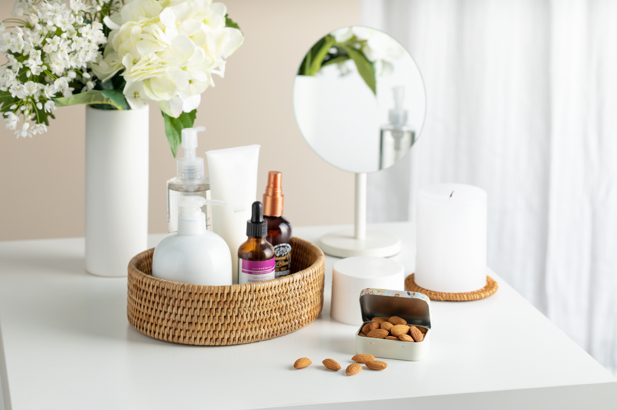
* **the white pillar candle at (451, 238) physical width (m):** 0.1
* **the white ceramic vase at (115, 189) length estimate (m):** 0.2
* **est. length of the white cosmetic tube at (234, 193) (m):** 0.2
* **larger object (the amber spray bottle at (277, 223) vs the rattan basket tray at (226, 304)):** rattan basket tray
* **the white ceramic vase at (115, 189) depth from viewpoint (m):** 1.3
